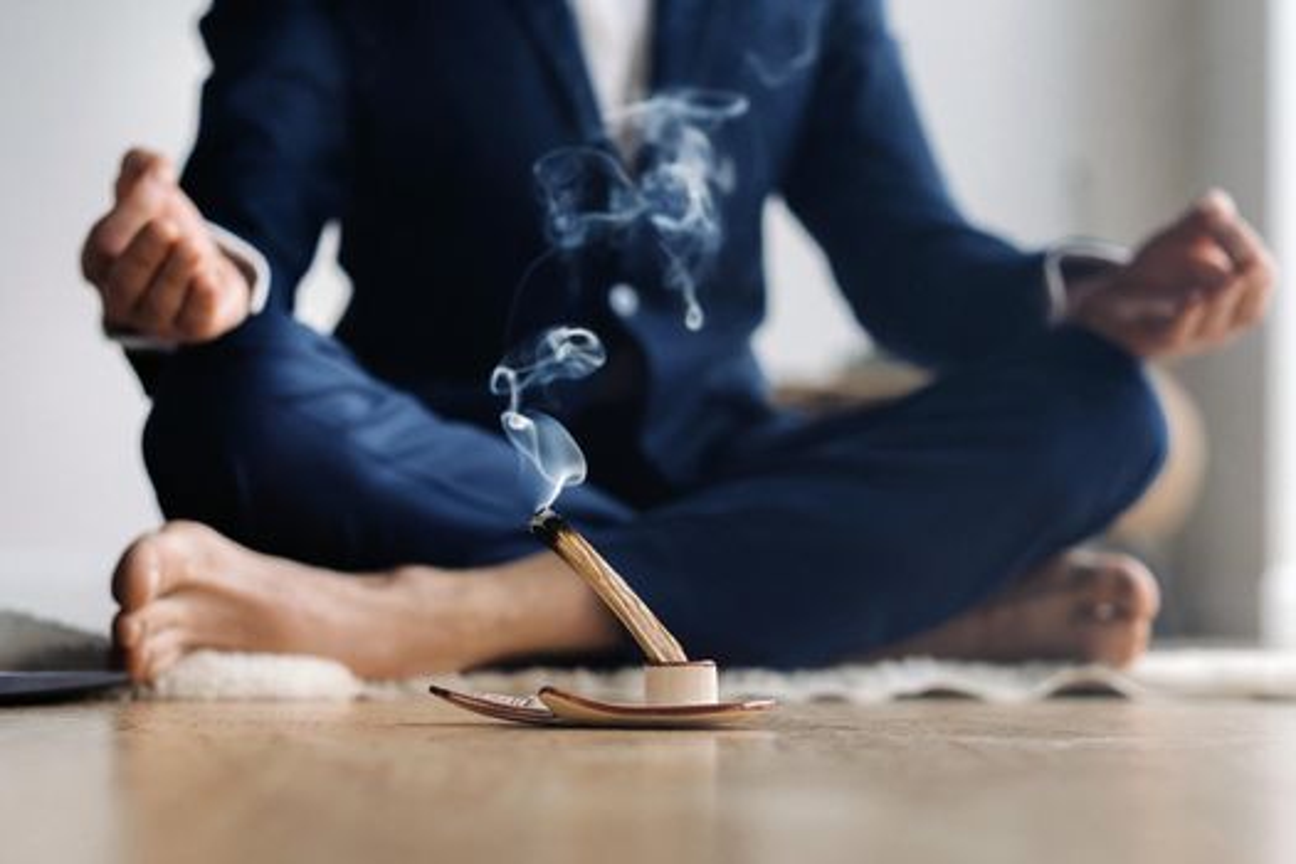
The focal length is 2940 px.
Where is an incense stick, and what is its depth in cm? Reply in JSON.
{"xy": [608, 588], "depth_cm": 141.2}
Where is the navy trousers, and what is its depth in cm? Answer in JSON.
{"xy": [722, 536], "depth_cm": 191.1}
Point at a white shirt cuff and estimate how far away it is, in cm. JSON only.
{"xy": [240, 260], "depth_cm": 182.2}
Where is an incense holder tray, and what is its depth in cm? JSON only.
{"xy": [603, 709], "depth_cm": 141.7}
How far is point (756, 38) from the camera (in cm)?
206.4
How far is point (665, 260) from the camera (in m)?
1.989
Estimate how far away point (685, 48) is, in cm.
201.9
